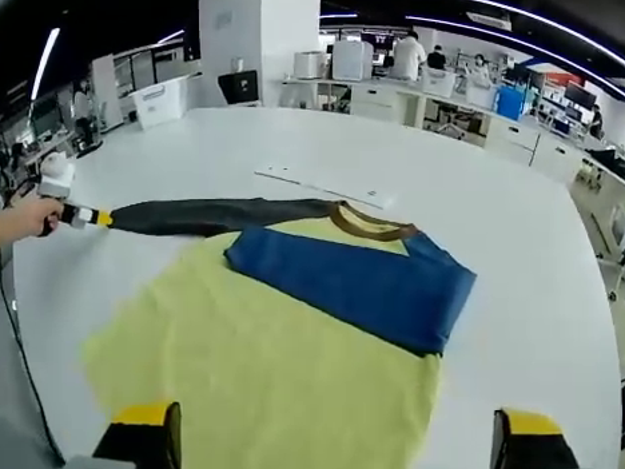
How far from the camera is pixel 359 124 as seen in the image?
0.90 metres

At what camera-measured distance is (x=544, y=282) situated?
1.018 ft

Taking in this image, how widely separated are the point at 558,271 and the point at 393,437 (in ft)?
1.27

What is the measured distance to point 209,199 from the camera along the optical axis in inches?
19.28

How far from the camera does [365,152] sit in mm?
677

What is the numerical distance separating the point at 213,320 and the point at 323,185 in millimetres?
334

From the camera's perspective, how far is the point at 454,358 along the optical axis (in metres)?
0.23

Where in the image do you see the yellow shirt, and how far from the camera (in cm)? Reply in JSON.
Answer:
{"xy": [282, 389], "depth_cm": 21.9}

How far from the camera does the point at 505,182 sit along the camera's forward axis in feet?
1.92

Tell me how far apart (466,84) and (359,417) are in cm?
237.6

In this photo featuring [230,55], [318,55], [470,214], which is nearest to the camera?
[470,214]

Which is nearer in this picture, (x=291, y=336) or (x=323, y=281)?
(x=291, y=336)

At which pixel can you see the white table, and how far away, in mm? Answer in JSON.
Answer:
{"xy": [510, 215], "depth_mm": 457}

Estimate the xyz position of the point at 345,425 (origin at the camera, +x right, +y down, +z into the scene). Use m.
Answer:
(0.025, 0.155, 0.190)

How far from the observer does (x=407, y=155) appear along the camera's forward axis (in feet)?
2.20

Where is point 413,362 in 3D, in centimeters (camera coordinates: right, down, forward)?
(9.5, 12.0, 23.3)

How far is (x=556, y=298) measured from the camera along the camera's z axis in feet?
0.93

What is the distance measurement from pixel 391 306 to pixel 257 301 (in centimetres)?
14.9

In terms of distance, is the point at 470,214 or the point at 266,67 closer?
the point at 470,214
